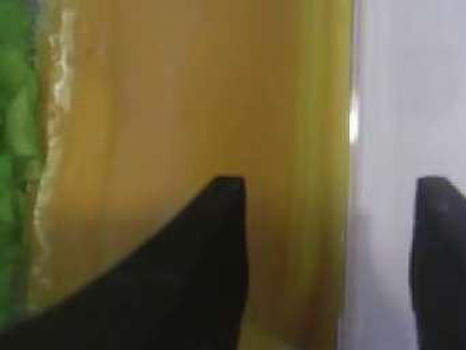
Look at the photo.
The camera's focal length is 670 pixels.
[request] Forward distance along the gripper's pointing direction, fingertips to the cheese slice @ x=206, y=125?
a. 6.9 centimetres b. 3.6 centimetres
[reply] b
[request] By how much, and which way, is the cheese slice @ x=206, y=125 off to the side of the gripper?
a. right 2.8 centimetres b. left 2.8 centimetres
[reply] b
